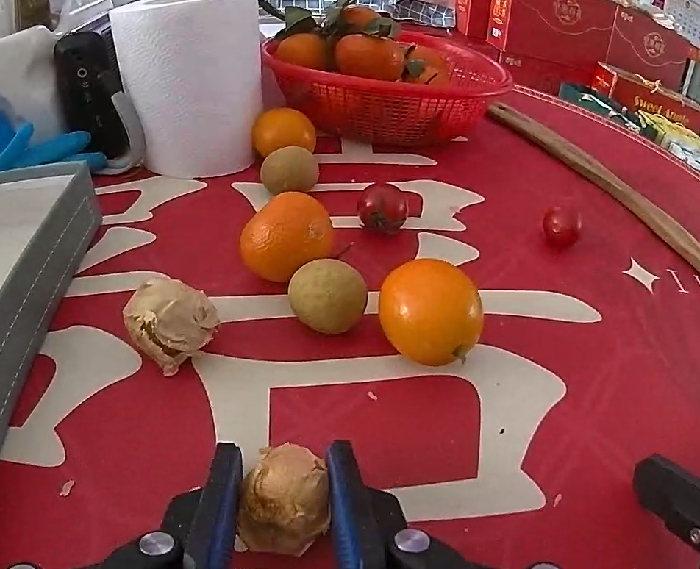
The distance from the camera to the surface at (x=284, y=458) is 104 millimetres.
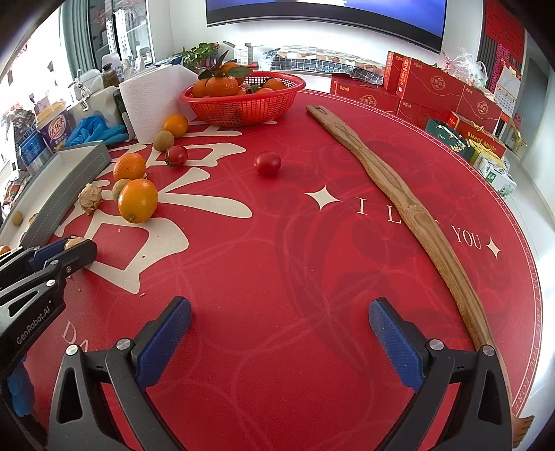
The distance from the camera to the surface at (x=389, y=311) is 90 millimetres.
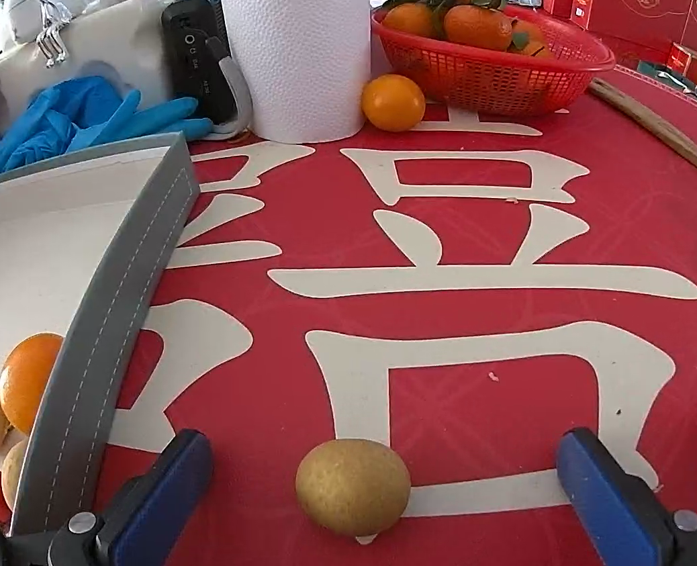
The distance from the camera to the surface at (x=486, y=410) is 114 millimetres.
